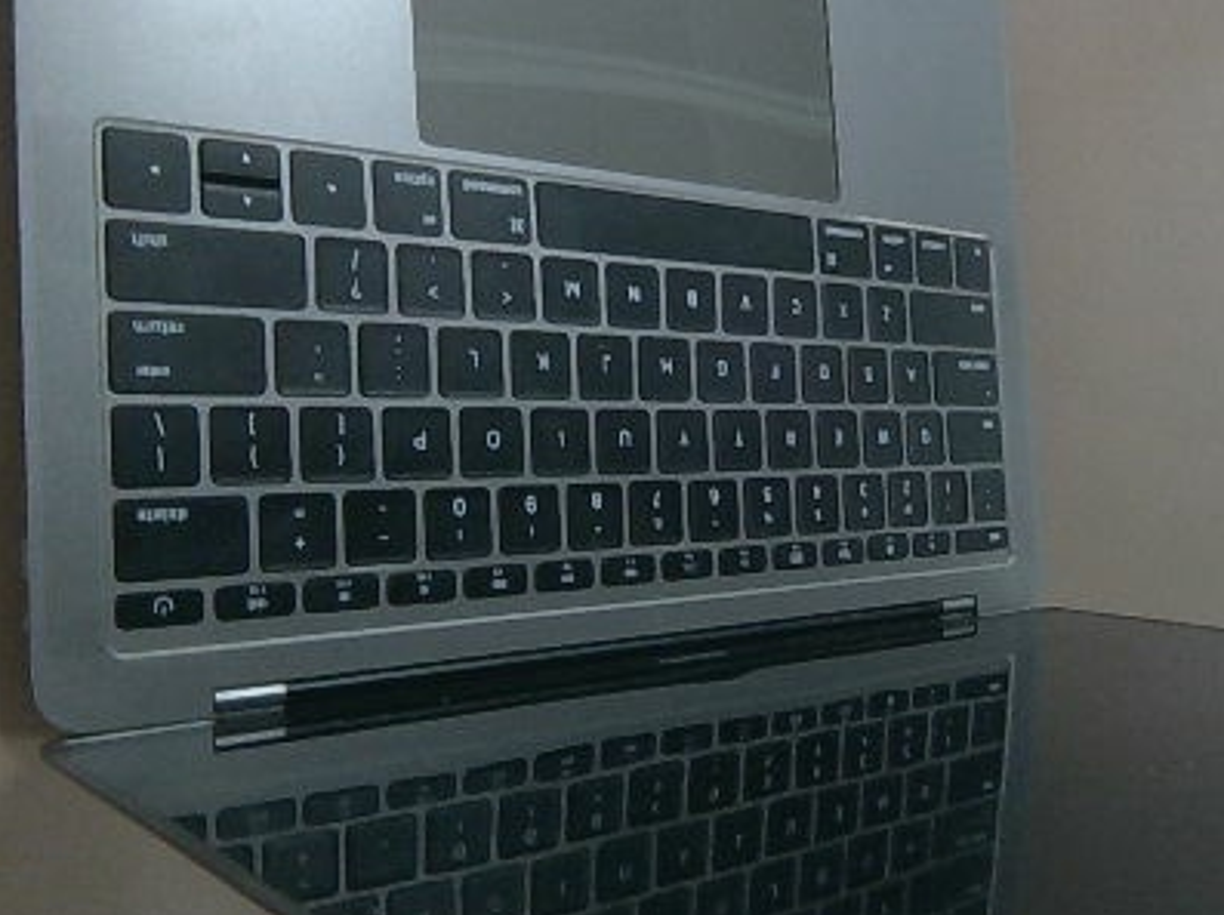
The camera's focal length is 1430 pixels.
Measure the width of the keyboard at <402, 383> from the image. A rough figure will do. Looks like 10 centimeters.
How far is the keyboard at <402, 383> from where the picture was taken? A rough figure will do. 32 centimeters.
